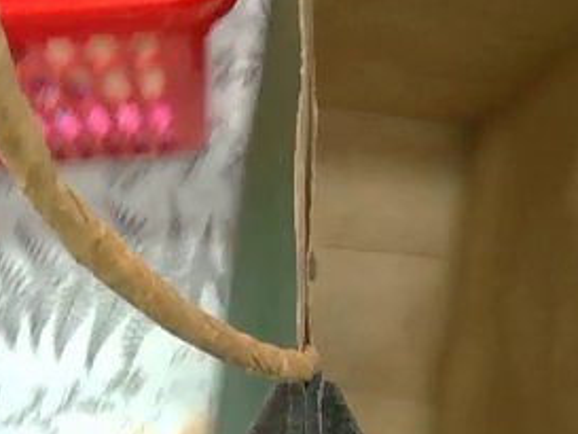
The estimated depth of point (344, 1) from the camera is 35.1 cm.
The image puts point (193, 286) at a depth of 47.1 cm.
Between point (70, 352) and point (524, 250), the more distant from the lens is point (70, 352).
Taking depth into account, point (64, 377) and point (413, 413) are 19.3 cm apart.
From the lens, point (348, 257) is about 45.3 cm away.
